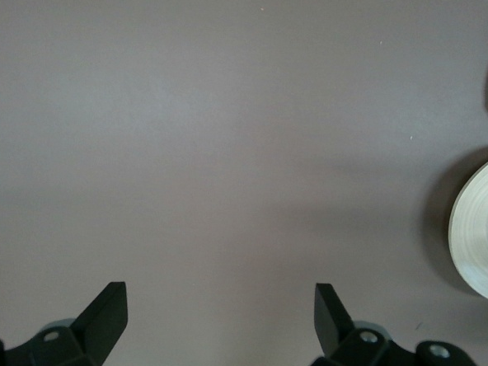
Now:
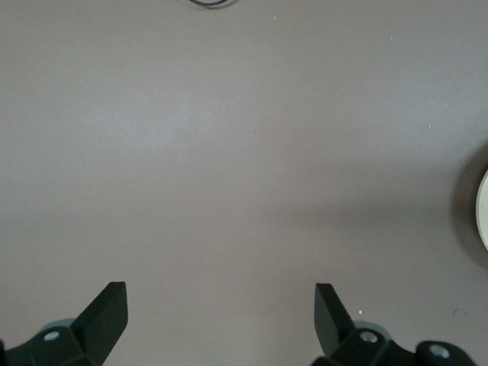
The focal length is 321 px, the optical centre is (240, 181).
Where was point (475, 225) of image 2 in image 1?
[446, 239]
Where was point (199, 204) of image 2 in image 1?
[170, 197]
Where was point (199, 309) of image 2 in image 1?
[163, 304]
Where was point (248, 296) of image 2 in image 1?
[214, 294]
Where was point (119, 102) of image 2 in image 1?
[91, 84]
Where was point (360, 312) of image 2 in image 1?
hidden
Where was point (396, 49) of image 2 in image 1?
[385, 53]
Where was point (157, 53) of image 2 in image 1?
[135, 35]
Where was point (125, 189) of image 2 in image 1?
[93, 175]
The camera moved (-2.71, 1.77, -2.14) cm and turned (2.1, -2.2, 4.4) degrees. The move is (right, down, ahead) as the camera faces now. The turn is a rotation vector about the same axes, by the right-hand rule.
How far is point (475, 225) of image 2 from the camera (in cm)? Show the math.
Same point in image 1: (446, 239)
Lens distortion: small
Without the rotation = (446, 239) rotated by (-2.1, 2.2, -4.4) degrees = (470, 236)
Disparity in y = 236 − 225 = 11 px
Pixels from centre = 236 − 181 = 55 px
Depth = (focal length × move down − pixels from centre × move ahead) ÷ disparity = (321 × 1.77 − 55 × (-2.14)) ÷ 11 = (568.17 − (-117.7)) ÷ 11 = 685.87 ÷ 11 = 62.4 cm
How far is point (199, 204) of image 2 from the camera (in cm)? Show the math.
Same point in image 1: (170, 197)
Lens distortion: small
Without the rotation = (170, 197) rotated by (-2.1, 2.2, -4.4) degrees = (184, 213)
Disparity in x = 184 − 199 = -15 px
Pixels from centre = 184 − 240 = -56 px
Depth = (focal length × move right − pixels from centre × move ahead) ÷ disparity = (321 × (-2.71) − (-56) × (-2.14)) ÷ (-15) = (-869.91 − 119.84) ÷ (-15) = -989.75 ÷ (-15) = 66.0 cm
